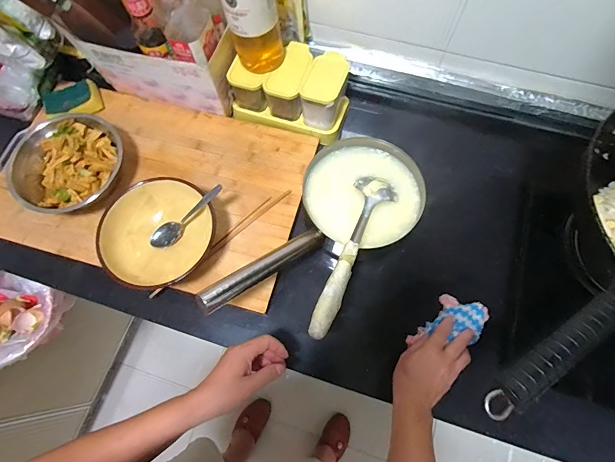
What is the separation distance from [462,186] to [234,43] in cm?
47.7

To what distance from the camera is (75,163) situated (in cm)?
59.1

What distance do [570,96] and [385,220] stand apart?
0.405m

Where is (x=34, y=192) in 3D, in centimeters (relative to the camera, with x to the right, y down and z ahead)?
(-47.1, -6.7, 61.0)

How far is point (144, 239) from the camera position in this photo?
58.7 centimetres

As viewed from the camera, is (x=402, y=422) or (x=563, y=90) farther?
(x=563, y=90)

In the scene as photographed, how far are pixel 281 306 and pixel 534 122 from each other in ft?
1.901

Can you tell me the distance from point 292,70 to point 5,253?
23.67 inches

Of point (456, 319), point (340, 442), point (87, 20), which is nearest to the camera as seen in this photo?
point (456, 319)

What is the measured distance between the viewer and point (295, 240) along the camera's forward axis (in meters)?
0.545

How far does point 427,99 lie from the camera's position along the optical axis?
698 millimetres

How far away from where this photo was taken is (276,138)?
66.6 centimetres

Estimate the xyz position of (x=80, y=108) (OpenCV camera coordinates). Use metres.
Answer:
(-0.424, -0.228, 0.661)

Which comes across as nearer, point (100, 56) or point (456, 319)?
point (456, 319)

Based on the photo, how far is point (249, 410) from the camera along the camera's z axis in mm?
1167

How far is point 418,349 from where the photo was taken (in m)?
0.503

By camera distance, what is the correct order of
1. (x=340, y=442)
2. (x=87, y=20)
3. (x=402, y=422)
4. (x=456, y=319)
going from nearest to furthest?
(x=402, y=422) < (x=456, y=319) < (x=87, y=20) < (x=340, y=442)

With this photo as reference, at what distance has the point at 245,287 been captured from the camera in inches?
19.17

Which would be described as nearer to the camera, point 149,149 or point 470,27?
point 470,27

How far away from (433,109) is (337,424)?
101.0 centimetres

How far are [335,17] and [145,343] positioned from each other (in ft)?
3.917

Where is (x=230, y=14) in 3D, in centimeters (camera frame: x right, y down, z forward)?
(-11.3, -31.8, 52.1)

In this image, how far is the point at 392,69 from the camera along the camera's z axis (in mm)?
672
